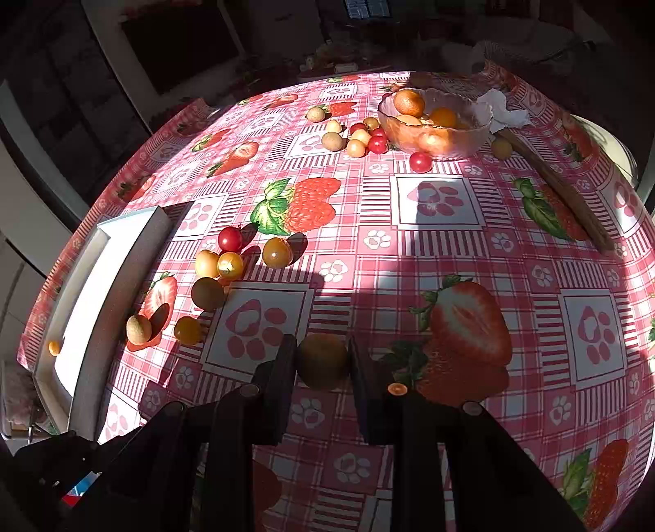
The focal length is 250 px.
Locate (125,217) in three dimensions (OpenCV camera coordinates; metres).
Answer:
(-0.275, -0.086, 0.268)

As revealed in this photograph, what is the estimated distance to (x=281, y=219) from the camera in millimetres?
213

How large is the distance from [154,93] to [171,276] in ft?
8.267

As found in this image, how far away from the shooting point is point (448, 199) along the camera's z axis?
0.181 meters

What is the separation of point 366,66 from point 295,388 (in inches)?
72.53

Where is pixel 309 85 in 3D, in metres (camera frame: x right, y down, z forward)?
(-0.027, -0.466, 0.474)

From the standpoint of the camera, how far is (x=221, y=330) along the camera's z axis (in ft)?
0.548

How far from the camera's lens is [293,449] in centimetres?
11.4

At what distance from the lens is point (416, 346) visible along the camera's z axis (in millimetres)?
130

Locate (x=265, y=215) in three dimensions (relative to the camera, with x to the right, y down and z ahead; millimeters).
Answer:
(-50, -58, 222)

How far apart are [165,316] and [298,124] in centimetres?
32.3

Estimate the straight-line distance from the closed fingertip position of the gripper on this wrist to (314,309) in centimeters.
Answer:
3.4

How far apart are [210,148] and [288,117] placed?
0.491ft

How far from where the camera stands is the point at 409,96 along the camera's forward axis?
208mm

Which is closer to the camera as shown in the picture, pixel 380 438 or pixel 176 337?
pixel 380 438

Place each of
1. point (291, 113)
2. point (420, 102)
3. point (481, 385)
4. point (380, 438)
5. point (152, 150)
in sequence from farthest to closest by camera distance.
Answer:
point (152, 150), point (291, 113), point (420, 102), point (481, 385), point (380, 438)

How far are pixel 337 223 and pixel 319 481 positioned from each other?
178 millimetres

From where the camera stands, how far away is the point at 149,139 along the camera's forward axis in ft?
1.299

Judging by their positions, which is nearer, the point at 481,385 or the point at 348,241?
the point at 481,385

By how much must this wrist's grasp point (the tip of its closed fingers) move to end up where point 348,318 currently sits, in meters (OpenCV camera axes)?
(0.016, -0.013, 0.021)

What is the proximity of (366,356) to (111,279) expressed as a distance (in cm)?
32.9

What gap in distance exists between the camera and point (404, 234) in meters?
0.174

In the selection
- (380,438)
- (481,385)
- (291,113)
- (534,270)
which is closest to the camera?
(380,438)

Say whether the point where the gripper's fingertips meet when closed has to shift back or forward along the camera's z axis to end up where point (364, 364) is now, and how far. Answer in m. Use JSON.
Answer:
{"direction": "back", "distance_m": 0.036}

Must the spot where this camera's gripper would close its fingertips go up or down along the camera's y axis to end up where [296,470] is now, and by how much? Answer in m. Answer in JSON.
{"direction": "down", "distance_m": 0.067}

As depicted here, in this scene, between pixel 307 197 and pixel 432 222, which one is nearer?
pixel 432 222

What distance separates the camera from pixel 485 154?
0.672 ft
